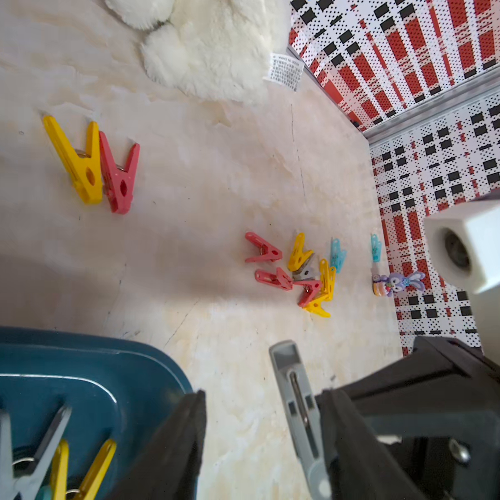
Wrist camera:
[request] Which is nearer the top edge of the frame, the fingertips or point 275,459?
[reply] The fingertips are closer to the top edge than point 275,459.
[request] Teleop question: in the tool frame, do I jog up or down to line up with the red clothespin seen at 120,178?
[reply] In the end effector's frame, the vertical direction toward the red clothespin seen at 120,178 is up.
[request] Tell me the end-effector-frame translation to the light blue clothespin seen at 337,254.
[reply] Move 0.122 meters right, 0.127 meters down and 0.339 meters forward.
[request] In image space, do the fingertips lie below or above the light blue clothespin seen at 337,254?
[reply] The fingertips appear below the light blue clothespin seen at 337,254 in the camera image.
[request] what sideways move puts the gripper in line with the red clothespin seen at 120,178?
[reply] 0.101 meters left, roughly.
